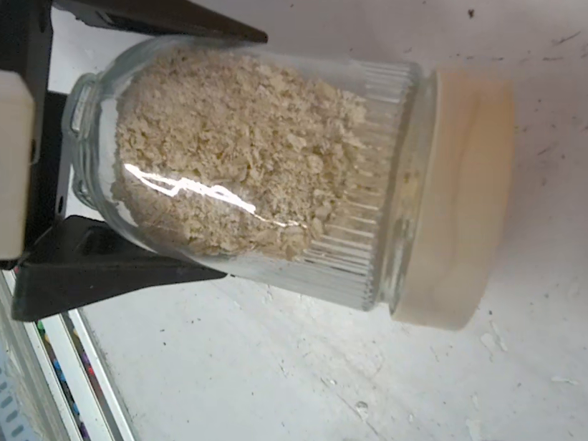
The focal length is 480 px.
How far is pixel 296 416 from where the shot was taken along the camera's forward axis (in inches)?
9.70

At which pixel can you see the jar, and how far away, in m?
(378, 205), 0.138 m

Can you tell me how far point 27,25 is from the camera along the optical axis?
136 mm

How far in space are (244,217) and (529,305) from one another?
122mm

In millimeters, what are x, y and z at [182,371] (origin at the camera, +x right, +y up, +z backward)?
(-66, -81, -276)

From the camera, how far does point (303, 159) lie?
5.54 inches

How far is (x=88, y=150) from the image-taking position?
0.155 m

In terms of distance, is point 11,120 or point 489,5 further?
point 489,5

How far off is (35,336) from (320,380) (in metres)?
0.223

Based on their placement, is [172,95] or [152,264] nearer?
[172,95]

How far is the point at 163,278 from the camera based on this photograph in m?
0.177

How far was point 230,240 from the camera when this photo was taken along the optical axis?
15.0 cm

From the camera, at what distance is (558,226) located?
0.629 ft

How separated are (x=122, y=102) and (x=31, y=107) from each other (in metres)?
0.071

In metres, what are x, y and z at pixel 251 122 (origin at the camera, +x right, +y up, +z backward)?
(-0.014, 0.028, -0.144)

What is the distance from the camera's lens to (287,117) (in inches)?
5.60

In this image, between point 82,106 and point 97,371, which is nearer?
point 82,106

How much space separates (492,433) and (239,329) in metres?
0.122
